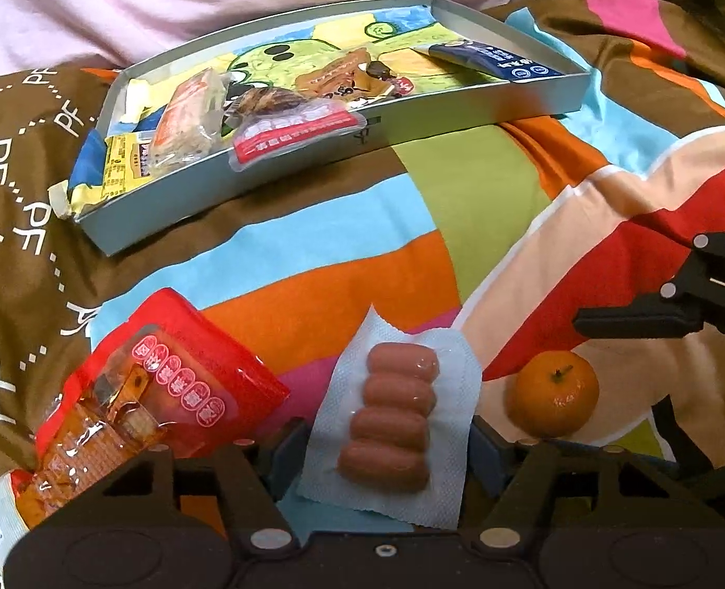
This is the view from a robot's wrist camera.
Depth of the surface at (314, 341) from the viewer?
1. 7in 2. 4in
1
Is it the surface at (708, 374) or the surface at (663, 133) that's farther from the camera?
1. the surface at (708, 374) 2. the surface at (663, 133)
2
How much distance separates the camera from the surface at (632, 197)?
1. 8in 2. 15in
1
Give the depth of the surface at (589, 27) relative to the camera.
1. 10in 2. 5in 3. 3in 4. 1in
1
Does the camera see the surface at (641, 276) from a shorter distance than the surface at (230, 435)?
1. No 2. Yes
1
